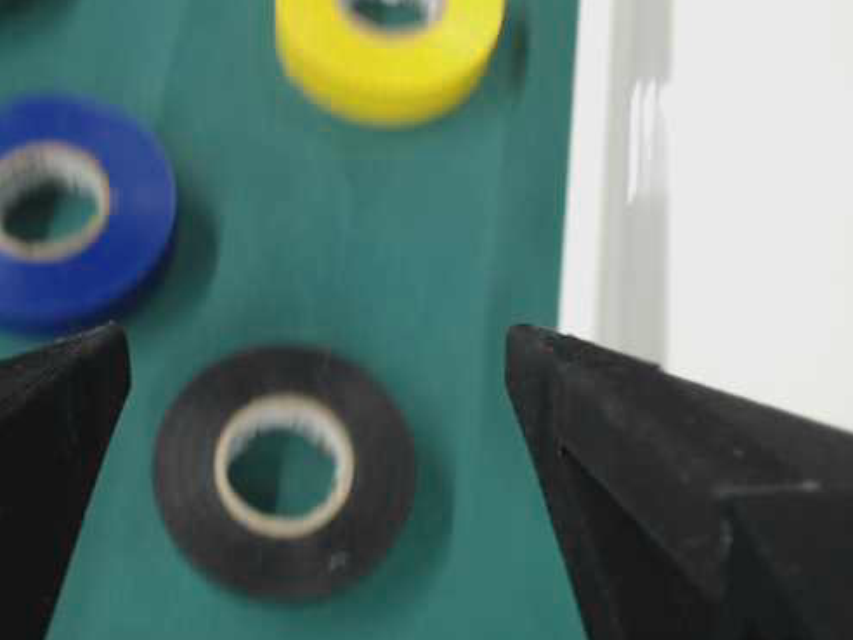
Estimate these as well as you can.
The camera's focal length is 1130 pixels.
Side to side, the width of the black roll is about 7 centimetres.
